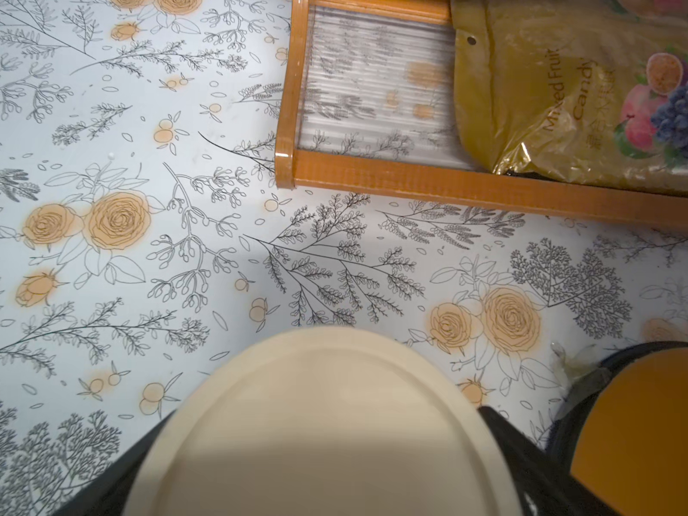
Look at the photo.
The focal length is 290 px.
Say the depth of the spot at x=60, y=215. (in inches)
It's about 6.9 inches away.
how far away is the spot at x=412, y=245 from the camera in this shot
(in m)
About 0.203 meters.
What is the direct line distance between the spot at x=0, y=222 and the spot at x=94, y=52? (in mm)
roughly 141 millimeters
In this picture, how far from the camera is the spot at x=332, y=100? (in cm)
About 23.0 centimeters from the camera.
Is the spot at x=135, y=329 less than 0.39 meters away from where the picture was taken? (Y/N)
Y
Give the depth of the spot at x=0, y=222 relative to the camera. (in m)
Maybe 0.168 meters.
